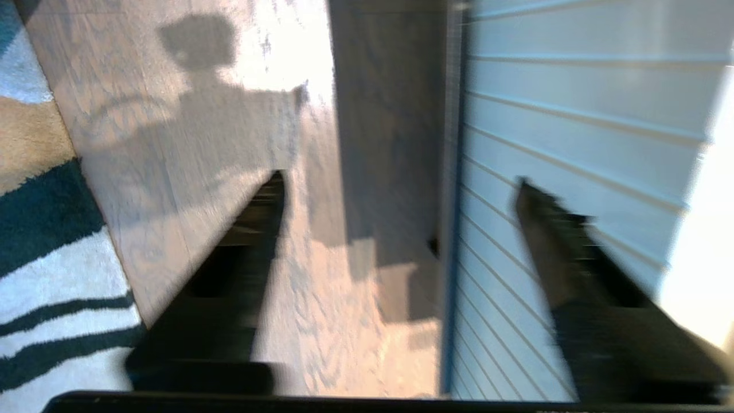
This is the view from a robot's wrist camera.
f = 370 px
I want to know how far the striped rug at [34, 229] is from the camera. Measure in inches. 17.5 inches
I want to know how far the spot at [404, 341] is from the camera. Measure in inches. 25.2 inches
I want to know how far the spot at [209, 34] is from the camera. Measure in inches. 16.3 inches
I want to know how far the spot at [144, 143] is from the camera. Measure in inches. 17.3 inches
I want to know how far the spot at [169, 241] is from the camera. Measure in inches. 19.2 inches
